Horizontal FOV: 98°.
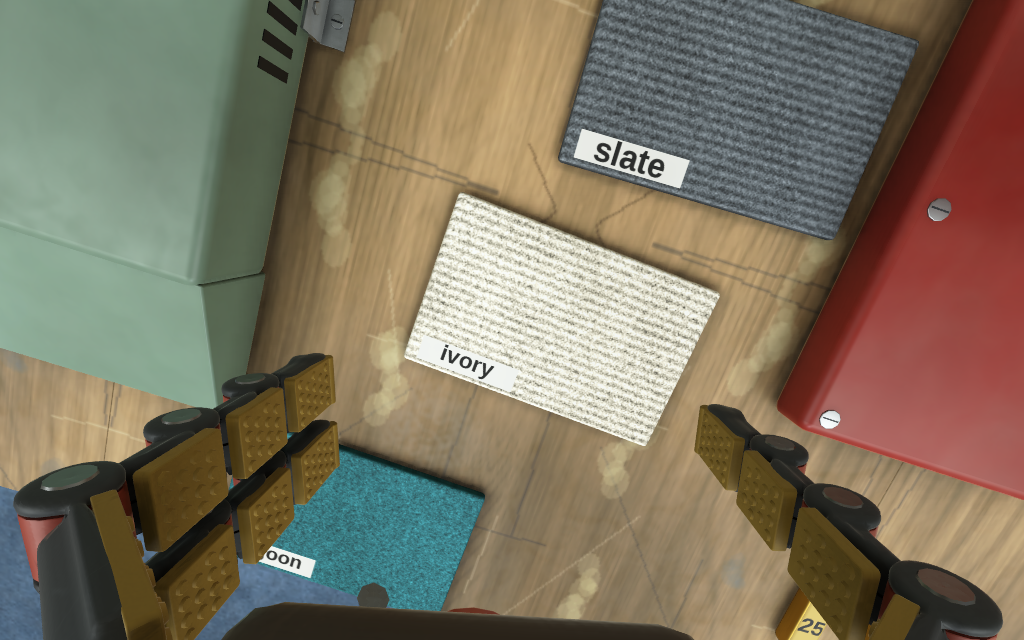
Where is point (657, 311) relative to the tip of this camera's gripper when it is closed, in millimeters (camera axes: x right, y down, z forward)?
(104, -42, 156)

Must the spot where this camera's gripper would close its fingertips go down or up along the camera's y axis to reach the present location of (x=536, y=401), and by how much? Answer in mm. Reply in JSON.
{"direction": "down", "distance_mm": 26}

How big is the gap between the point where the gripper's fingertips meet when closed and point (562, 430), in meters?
0.199

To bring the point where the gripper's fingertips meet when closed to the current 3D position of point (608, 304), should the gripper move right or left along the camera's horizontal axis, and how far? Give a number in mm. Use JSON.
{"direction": "right", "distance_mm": 69}

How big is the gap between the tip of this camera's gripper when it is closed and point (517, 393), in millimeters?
174

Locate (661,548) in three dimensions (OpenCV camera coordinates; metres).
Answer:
(0.125, 0.192, 0.373)

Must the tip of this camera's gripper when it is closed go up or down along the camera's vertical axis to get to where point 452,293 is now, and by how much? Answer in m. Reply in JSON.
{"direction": "up", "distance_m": 0.056}

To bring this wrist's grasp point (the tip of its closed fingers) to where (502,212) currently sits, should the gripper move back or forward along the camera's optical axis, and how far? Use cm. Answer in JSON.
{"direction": "forward", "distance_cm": 14.4}

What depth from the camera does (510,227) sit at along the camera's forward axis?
1.021 feet

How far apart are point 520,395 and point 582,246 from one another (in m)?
0.120

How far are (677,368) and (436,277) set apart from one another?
0.189 meters

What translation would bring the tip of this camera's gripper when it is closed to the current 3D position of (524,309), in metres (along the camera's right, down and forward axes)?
(0.008, -0.044, 0.159)

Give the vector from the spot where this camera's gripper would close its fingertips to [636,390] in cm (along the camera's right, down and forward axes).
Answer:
(9.3, 1.7, 16.9)

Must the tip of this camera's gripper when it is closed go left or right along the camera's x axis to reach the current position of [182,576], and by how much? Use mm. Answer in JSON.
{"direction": "left", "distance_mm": 72}

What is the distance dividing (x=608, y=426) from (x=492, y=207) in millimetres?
185

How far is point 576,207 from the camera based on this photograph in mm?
316

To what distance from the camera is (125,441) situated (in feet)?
1.201

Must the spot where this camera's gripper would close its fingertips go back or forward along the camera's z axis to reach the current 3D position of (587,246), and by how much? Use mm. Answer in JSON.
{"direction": "forward", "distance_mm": 148}

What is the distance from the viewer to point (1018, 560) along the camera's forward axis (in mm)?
366

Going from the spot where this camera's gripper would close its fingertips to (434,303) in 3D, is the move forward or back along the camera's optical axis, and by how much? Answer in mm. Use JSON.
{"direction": "forward", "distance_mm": 159}
